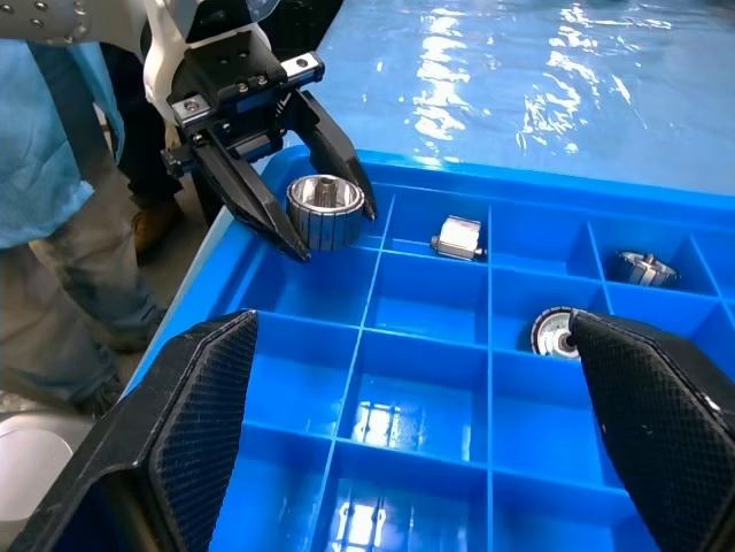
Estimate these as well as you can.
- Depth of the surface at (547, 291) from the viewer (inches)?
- 8.4 inches
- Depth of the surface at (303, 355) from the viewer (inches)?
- 8.0 inches
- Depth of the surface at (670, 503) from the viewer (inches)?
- 2.7 inches
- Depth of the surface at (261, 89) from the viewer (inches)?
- 8.1 inches
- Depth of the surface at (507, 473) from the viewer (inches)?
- 5.8 inches
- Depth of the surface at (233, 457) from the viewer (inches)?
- 3.3 inches
